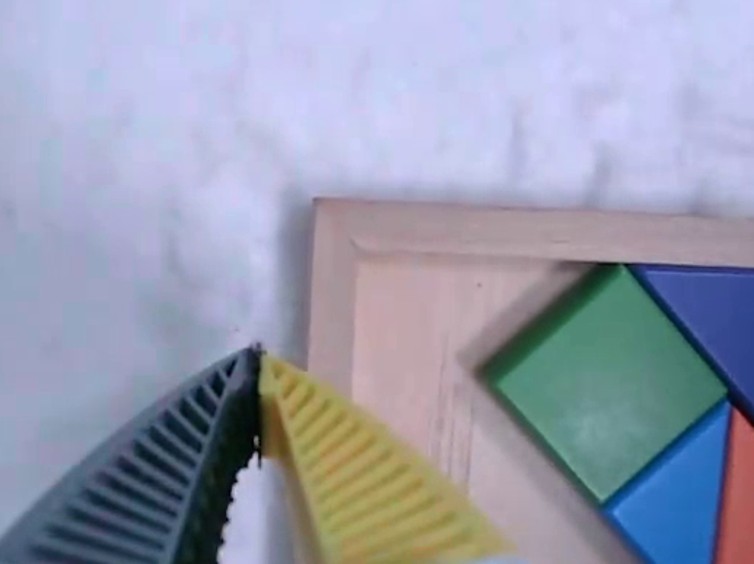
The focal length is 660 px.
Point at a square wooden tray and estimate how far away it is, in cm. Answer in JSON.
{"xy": [334, 284], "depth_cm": 11.8}
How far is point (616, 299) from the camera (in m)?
0.117
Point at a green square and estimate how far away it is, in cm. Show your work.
Position in the image: (594, 381)
Edges: (545, 312), (664, 446)
Span in pixels = √((664 − 545)² + (446 − 312)²) = 179 px
True span ≈ 3.2 cm
Depth = focal length × true span ÷ span in pixels = 660 × 3.2 ÷ 179 = 11.8 cm
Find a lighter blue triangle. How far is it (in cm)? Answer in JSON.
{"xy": [675, 488], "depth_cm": 12.0}
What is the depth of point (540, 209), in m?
0.118
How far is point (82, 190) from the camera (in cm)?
12.1
